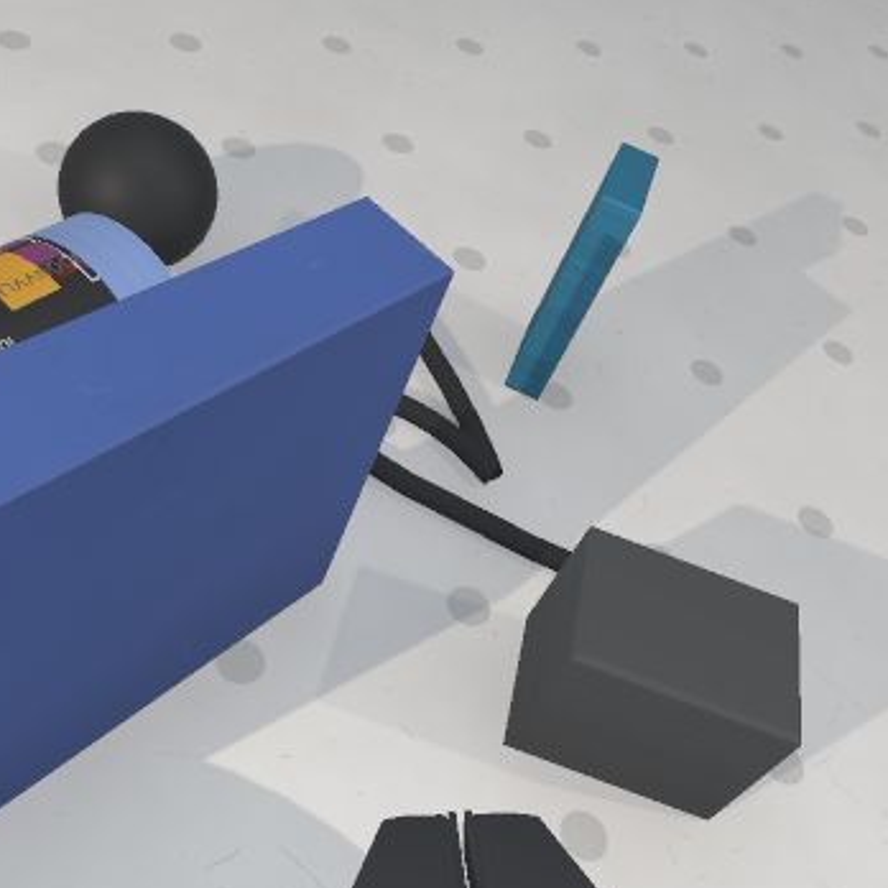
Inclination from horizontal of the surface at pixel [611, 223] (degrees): 90
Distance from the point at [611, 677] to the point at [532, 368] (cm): 11.8
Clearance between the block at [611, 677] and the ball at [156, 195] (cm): 13.1
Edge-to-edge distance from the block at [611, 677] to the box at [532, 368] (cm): 7.6
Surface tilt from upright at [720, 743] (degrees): 0
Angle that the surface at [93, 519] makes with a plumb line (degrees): 0
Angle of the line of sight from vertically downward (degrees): 44
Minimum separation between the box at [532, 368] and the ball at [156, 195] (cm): 9.3
